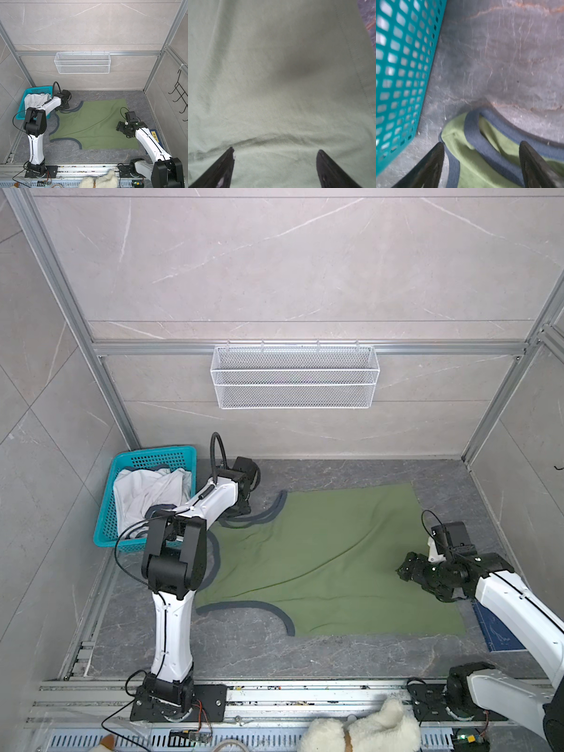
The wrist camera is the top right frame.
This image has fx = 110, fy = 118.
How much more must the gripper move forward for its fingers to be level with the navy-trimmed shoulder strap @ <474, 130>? 1.4 inches
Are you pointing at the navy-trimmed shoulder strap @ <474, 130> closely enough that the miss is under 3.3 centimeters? yes
